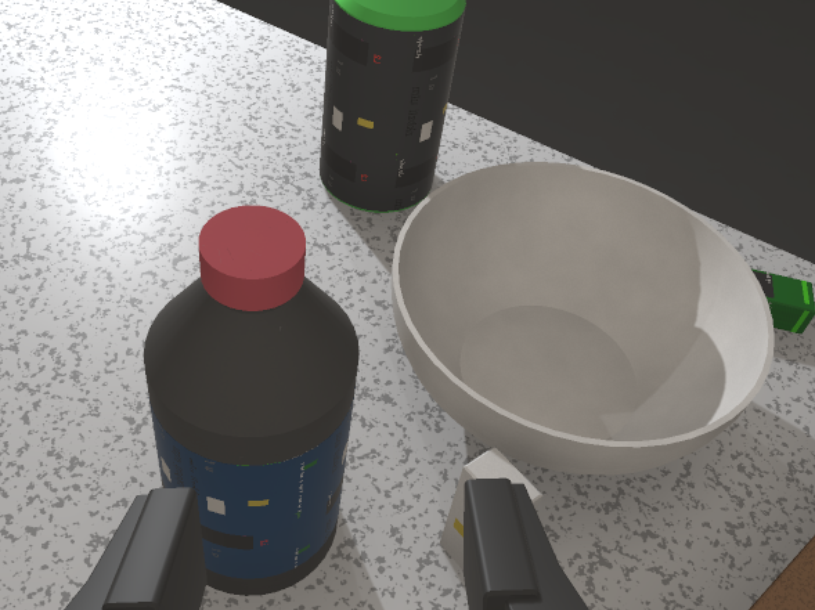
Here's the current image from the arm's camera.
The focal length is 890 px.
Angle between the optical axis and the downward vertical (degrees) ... 43 deg
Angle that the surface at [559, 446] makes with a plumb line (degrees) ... 3 deg
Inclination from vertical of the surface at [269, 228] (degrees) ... 90 deg
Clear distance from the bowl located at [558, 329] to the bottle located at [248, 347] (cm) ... 3.7 cm
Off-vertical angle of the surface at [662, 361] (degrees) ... 49 deg
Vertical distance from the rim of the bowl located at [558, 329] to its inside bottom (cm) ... 6.2 cm
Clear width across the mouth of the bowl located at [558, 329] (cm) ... 15.9 cm
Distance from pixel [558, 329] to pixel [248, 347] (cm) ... 22.5 cm
